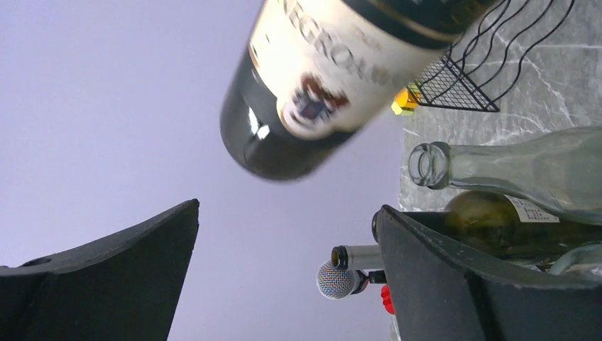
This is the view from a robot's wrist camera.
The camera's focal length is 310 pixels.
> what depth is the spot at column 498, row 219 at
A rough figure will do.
About 27 centimeters.
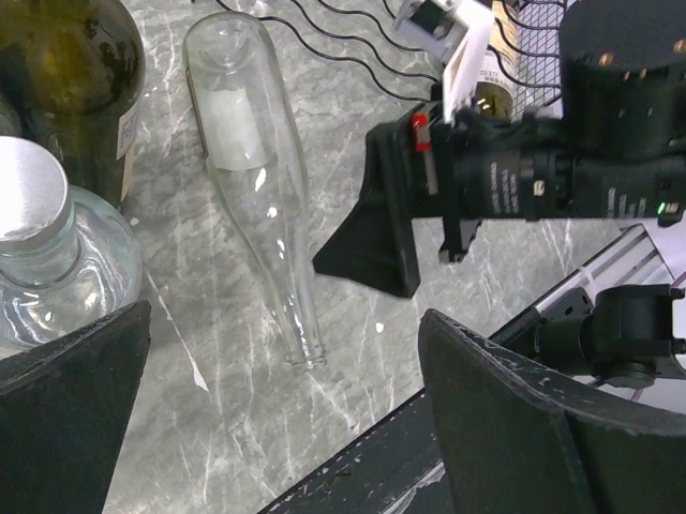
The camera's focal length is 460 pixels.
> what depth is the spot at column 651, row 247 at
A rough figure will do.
About 70 centimeters.
